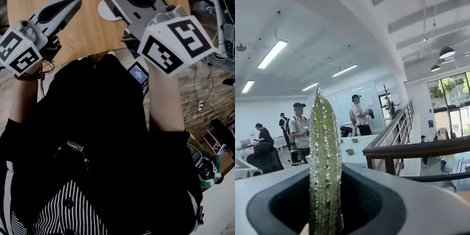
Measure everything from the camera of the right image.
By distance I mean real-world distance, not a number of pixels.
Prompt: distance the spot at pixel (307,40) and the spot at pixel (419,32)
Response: Roughly 427.4 centimetres.

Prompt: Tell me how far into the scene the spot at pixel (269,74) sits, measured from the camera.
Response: Approximately 424.5 centimetres.

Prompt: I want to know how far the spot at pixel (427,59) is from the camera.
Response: Around 611.2 centimetres.

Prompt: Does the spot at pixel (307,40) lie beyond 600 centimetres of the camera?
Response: No.

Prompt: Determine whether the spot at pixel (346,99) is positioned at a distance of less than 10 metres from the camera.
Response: Yes.

